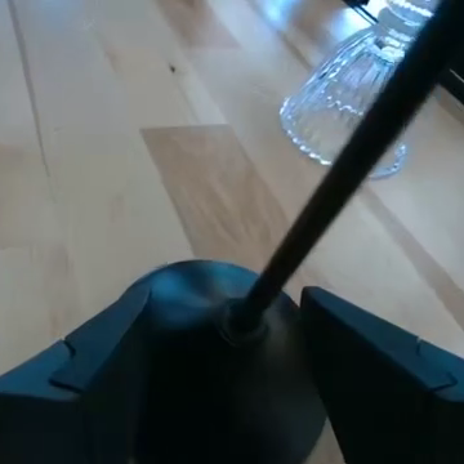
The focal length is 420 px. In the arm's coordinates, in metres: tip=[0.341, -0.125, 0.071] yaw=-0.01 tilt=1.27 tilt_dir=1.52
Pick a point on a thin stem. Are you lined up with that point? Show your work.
Thin stem: pixel (357, 142)
Where the gripper would land if it went straight down: (229, 308)
Gap right in the picture ~ 0.005 m
Gap up in the picture ~ -0.025 m, ignoring height (the point only appears above the landing spot because of the viewpoint)
Picture right, in the arm's axes = (cos(yaw), sin(yaw)) = (cos(-0.01), sin(-0.01)) = (1.000, -0.010)
Picture up, in the arm's axes = (-sin(yaw), cos(yaw)) = (0.010, 1.000)
Move = gap right * picture right + gap up * picture up = 0.005 * (1.000, -0.010) + (-0.025) * (0.010, 1.000) = (0.005, -0.025) m
Goal = tip + move = (0.341, -0.125) + (0.005, -0.025) = (0.346, -0.150) m
Length of the move = sqrt(0.005**2 + (-0.025)**2) = 0.025 m
Lined up (within 0.02 m)? 0.025 >= 0.02, so no
